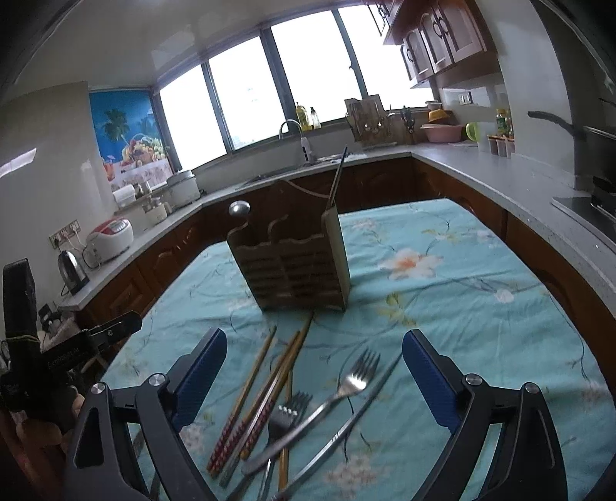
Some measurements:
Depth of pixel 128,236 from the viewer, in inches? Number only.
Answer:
42.9
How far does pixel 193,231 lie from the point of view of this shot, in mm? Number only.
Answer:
1526
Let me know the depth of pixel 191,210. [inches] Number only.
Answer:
58.0
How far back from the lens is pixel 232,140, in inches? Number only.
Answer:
82.2
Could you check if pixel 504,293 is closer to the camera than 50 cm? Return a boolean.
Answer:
True
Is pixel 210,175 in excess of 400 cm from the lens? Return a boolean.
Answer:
False
